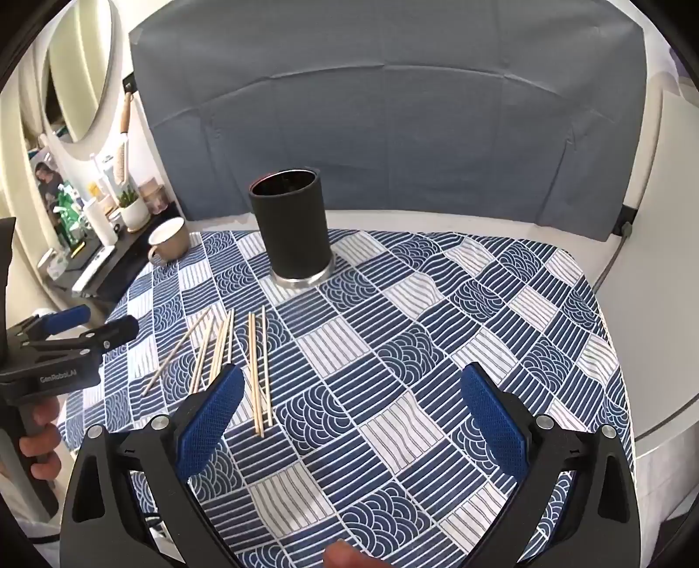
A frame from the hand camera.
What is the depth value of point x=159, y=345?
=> I'd estimate 36.7 centimetres.
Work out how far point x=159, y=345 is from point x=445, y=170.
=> The distance is about 61.0 centimetres.
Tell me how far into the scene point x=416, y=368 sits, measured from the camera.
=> Maybe 31.2 centimetres.
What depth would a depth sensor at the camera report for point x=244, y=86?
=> Approximately 38.0 centimetres.
